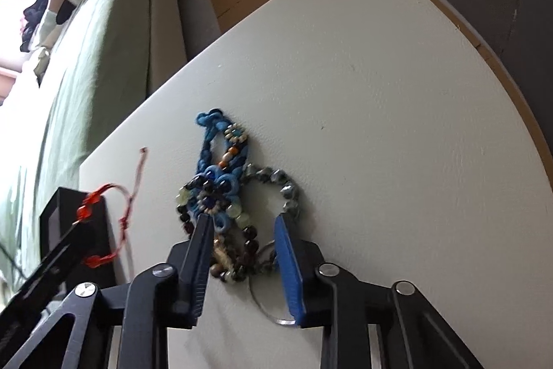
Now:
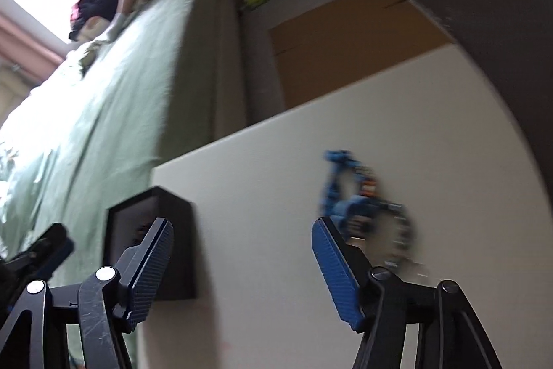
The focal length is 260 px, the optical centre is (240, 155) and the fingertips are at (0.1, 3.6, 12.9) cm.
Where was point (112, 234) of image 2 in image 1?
[48, 240]
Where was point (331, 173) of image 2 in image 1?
[204, 139]
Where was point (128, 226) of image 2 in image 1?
[57, 230]
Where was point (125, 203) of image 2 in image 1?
[47, 209]
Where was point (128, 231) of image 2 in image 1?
[57, 235]
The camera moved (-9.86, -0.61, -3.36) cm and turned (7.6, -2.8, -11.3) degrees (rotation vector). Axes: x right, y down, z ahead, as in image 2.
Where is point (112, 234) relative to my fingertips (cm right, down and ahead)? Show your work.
In image 1: (48, 240)
Lens distortion: too large to triangulate
Depth by eye ≈ 29.1 cm
Right of the camera ≈ -16.3 cm
Down from the camera ≈ 9.9 cm
From the fingertips = (right, down, depth) − fingertips = (-16.3, 9.9, 29.1) − (0.1, 3.6, 12.9) = (-16.4, 6.3, 16.2) cm
Between the fingers? no
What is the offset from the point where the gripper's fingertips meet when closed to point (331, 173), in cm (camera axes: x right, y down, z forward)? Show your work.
In image 1: (204, 139)
Lens distortion: small
Corrected for the turn = (204, 139) rotated by (-7.6, 2.8, 11.3) degrees = (217, 168)
Shift in x = 217 − 331 = -114 px
Pixels from centre = 217 − 240 = -23 px
Depth = (focal length × move right − pixels from centre × move ahead) / shift = (260 × (-9.86) − (-23) × (-3.36)) / (-114) = (-2563.6 − 77.28) / (-114) = -2640.88 / (-114) = 23.2 cm
Right of the camera ≈ 8.4 cm
Down from the camera ≈ 1.7 cm
From the fingertips = (right, down, depth) − fingertips = (8.4, 1.7, 23.2) − (0.1, 3.6, 12.9) = (8.3, -1.9, 10.3) cm
Between the fingers? no
